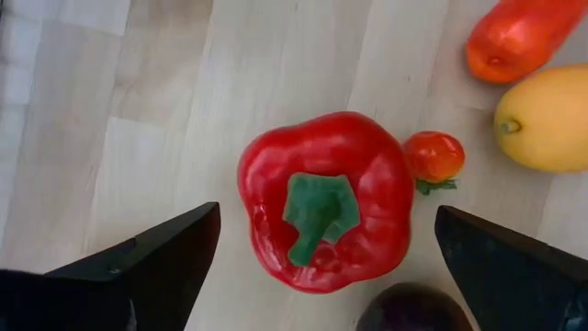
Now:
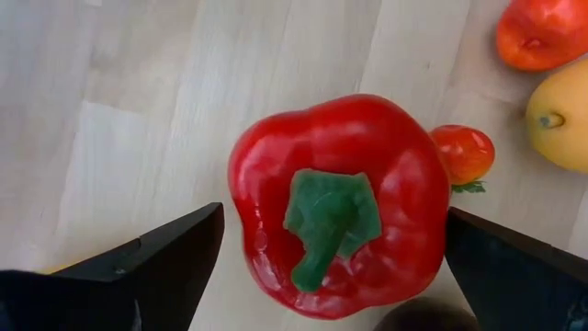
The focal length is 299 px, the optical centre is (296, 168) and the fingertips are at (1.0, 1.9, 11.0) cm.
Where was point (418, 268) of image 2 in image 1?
[390, 250]
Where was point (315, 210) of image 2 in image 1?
[306, 205]
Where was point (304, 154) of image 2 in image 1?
[297, 161]
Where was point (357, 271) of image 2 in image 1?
[342, 253]
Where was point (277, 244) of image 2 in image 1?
[277, 232]
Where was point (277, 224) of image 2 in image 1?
[277, 217]
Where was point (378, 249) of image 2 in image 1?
[358, 235]
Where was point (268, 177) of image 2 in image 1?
[269, 180]
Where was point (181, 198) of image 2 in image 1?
[196, 197]
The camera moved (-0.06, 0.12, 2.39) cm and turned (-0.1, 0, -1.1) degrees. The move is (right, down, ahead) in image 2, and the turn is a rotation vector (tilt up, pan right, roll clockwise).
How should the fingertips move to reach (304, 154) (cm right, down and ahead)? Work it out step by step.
Same point in image 1: (297, 161)
Lens distortion: small
With the camera's turn undone = (297, 161) rotated by (0.1, 0, 1.1) degrees = (297, 160)
Disparity in x = 297 - 304 = -7 px, too small to triangulate
Depth by eye: about 9.1 cm
Right of the camera = (x - centre x) * depth / focal length = (304 - 296) * 9.1 / 299 = 0.2 cm
Down from the camera = (y - centre y) * depth / focal length = (154 - 168) * 9.1 / 299 = -0.4 cm
Offset = (right, down, depth) - fingertips = (0.2, -0.4, 9.1) - (1.0, 1.9, 11.0) = (-0.8, -2.3, -1.9) cm
Between the fingers? no
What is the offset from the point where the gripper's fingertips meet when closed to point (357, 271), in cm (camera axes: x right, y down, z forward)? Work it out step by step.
Same point in image 1: (342, 253)
Lens distortion: small
With the camera's turn undone = (342, 253) rotated by (0.1, 0, 1.1) degrees = (340, 253)
Disparity in y = 253 - 271 = -18 px
Pixels from centre = 253 - 168 = 85 px
Depth = (focal length * move down - pixels from centre * move ahead) / disparity = (299 * 0.12 - 85 * 2.39) / (-18) = (35.88 - 203.15) / (-18) = -167.27 / (-18) = 9.3 cm
Right of the camera = (x - centre x) * depth / focal length = (357 - 296) * 9.3 / 299 = 1.9 cm
Down from the camera = (y - centre y) * depth / focal length = (271 - 168) * 9.3 / 299 = 3.2 cm
Offset = (right, down, depth) - fingertips = (1.9, 3.2, 9.3) - (1.0, 1.9, 11.0) = (0.9, 1.3, -1.7) cm
Between the fingers? yes
